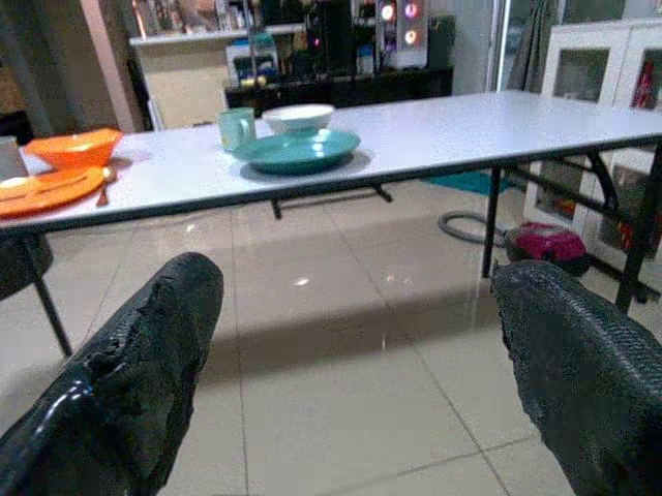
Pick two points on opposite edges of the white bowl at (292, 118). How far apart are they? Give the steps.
Actual size ≈ 13.0 cm
Opposite edges: (266, 121), (331, 114)
Size in the image = √((331 - 266)² + (121 - 114)²) = 65 px
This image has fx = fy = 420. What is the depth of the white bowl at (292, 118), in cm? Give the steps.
Depth = focal length · actual size / size in the image = 420 · 13.0 / 65 = 84.0 cm
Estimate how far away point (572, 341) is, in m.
0.070
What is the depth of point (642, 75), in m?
1.218
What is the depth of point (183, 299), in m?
0.080
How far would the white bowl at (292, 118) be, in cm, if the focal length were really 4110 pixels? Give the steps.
Depth = focal length · actual size / size in the image = 4110 · 13.0 / 65 = 822.0 cm
